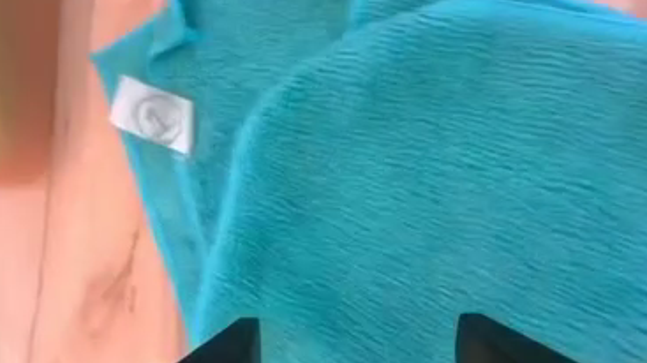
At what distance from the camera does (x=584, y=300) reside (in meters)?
0.163

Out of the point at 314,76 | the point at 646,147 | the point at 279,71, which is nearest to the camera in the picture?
the point at 646,147

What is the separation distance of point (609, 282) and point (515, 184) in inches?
1.50

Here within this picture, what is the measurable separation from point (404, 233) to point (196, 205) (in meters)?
0.079

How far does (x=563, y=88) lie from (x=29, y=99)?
0.212 metres

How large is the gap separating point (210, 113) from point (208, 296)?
7.1 centimetres

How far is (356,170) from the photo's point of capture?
18.2 cm

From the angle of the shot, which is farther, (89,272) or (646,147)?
(89,272)

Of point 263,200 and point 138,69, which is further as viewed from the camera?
point 138,69

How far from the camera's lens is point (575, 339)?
0.533ft

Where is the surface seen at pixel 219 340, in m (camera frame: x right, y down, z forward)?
(-0.017, 0.026, 0.089)

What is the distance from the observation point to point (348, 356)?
17.8 centimetres

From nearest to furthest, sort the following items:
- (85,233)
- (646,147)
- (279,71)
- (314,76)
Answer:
(646,147) → (314,76) → (279,71) → (85,233)

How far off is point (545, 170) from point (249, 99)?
0.105 m

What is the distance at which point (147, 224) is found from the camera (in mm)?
224

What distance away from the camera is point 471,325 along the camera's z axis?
10.0cm

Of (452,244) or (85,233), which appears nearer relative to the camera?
(452,244)

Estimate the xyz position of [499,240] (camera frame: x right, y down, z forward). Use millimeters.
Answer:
(52, 18, 170)

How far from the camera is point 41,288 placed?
0.237 m

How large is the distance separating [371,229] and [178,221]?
3.05 inches

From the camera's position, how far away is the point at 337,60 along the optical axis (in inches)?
7.43

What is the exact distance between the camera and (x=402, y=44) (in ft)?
0.600

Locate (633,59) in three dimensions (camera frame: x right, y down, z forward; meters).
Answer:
(0.086, -0.033, 0.165)
